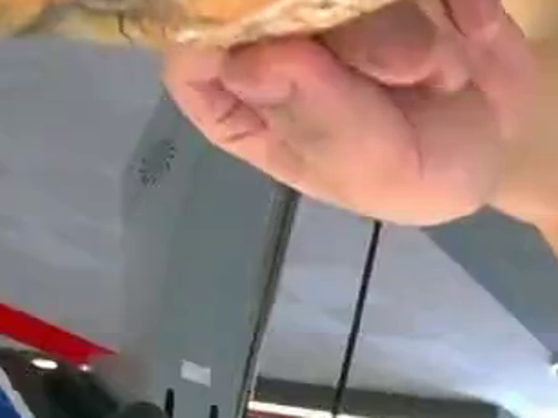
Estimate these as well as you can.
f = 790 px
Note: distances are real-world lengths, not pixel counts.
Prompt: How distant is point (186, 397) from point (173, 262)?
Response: ~0.22 metres.

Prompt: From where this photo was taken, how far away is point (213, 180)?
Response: ~1.35 metres.

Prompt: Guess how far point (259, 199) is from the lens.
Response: ~1.44 metres.

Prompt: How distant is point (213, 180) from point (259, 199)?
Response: ~0.12 metres.

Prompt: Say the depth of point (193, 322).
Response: ~1.27 metres.

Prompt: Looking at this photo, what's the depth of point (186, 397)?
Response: ~1.22 metres.

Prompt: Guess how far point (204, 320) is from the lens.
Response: ~1.29 metres.

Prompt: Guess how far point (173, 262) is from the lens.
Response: ~1.26 metres.

